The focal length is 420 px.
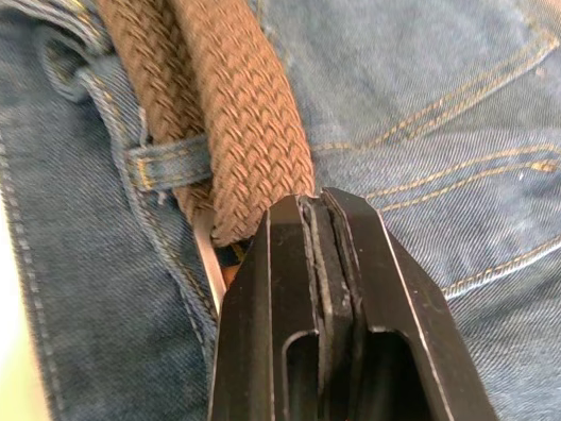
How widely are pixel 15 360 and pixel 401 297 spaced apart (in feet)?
0.338

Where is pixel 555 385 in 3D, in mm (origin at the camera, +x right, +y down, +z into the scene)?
(90, 57, 135)

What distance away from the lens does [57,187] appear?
0.420ft

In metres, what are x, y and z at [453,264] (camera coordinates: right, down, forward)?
(0.059, 0.018, 0.142)

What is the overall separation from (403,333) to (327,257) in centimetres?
1.8

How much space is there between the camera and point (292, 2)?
18.5 centimetres

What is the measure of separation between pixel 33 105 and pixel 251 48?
3.11 inches

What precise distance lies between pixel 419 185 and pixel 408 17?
0.098m

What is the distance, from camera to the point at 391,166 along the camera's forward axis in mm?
152

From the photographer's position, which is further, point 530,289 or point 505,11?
point 505,11

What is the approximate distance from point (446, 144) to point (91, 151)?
13.0 centimetres

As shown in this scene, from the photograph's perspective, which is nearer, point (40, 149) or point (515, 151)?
point (40, 149)

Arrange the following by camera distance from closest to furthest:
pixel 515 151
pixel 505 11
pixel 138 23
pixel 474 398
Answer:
pixel 474 398, pixel 138 23, pixel 515 151, pixel 505 11

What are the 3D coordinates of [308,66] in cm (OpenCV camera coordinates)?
(1.2, -5.9, 17.0)

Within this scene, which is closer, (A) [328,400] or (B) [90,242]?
(A) [328,400]

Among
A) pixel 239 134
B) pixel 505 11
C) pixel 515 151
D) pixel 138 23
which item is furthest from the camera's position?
pixel 505 11

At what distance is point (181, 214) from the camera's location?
11.8 cm

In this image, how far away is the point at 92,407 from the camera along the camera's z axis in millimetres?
105

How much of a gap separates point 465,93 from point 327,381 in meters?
0.165

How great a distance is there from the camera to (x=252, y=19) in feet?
0.399

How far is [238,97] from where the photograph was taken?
101mm

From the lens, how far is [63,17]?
122 mm

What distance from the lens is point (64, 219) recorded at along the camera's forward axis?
4.89 inches
